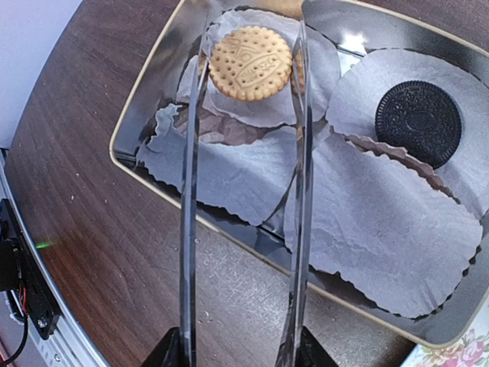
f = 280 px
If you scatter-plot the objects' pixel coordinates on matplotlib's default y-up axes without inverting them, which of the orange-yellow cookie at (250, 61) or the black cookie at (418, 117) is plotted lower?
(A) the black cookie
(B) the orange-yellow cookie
(B) the orange-yellow cookie
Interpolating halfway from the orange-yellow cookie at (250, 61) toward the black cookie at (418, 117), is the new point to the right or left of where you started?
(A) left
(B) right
(B) right
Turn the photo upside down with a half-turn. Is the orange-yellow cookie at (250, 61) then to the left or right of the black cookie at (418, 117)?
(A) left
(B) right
(B) right
